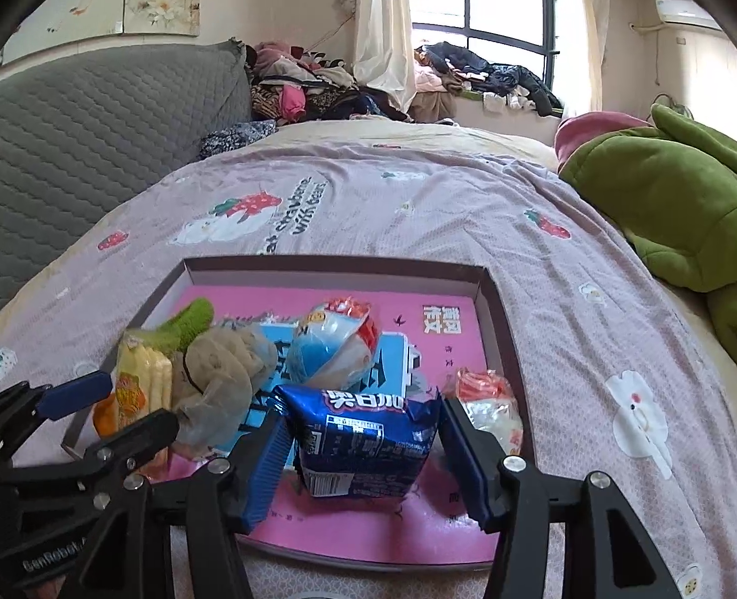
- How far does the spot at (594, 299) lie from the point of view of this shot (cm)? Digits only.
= 26.1
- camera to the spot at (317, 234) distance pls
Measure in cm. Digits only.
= 36.1
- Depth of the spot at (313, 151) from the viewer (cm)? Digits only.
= 66.7
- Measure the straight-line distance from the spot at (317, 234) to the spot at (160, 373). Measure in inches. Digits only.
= 10.0
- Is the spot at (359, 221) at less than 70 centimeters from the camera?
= Yes.
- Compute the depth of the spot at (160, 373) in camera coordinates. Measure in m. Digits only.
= 0.146
